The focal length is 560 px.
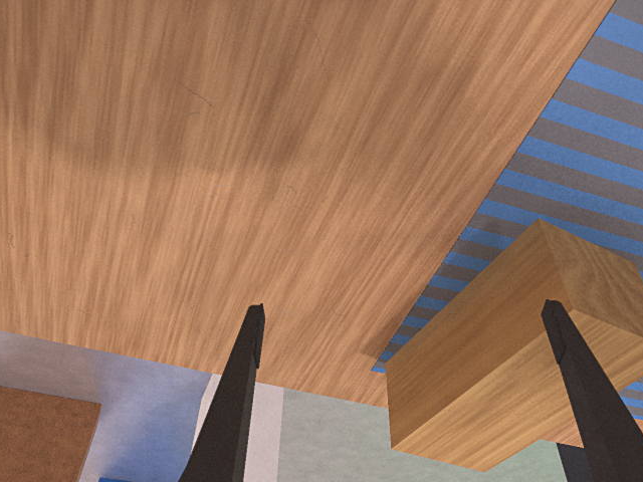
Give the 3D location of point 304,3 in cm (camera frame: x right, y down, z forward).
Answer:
(-0.4, -6.1, 14.5)

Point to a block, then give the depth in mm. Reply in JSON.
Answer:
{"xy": [503, 354], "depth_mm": 185}

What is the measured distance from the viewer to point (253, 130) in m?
0.17

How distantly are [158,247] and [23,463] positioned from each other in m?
2.01

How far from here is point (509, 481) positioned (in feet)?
8.28

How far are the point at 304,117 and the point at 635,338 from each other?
0.411ft

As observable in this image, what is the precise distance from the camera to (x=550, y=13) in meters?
0.14

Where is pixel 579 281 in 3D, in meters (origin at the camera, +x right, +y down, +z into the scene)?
(0.083, 0.013, 0.176)

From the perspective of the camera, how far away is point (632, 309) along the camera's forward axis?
182mm

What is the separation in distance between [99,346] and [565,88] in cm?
21.3

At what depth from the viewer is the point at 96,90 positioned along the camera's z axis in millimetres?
164

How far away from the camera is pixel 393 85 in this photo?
16.0 cm

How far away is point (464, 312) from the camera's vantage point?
0.21 metres

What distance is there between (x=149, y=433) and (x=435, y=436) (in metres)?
2.24

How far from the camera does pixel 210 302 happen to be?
0.23 m

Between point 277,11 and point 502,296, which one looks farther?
point 502,296

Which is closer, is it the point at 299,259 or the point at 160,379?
the point at 299,259

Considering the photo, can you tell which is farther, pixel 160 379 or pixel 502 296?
pixel 160 379
